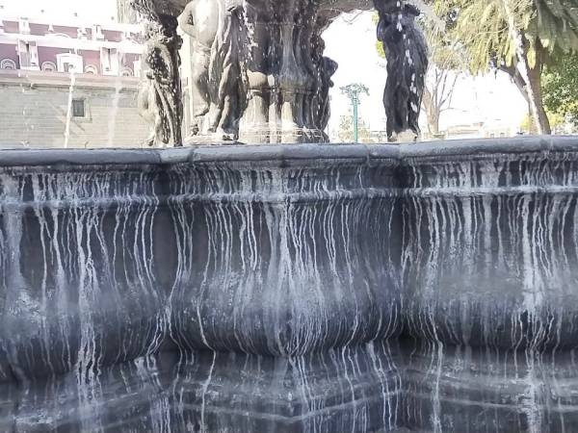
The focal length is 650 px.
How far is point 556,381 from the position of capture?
234 cm

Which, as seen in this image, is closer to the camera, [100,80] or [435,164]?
[435,164]

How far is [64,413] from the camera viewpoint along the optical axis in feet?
7.51

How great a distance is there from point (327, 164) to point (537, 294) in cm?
89

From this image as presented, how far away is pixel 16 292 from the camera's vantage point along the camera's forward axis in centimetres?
223

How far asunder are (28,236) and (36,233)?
27 millimetres

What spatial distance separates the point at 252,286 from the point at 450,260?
763mm

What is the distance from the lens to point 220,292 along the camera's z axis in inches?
98.0

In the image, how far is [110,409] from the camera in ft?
7.80

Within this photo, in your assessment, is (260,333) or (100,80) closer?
(260,333)

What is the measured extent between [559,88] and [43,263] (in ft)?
75.6

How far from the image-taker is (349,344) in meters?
2.56

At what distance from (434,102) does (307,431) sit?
80.4ft

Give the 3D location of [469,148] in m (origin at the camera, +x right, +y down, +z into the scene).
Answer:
(0.64, -0.24, 2.31)

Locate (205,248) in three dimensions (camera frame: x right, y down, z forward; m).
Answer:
(-0.33, 0.13, 2.57)

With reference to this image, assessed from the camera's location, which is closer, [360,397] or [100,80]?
[360,397]

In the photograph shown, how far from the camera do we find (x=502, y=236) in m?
2.38

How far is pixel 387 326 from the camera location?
8.61 feet

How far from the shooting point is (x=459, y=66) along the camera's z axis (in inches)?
837

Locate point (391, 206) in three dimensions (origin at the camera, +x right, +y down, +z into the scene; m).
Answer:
(0.42, -0.04, 2.66)

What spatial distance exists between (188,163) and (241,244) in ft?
1.21
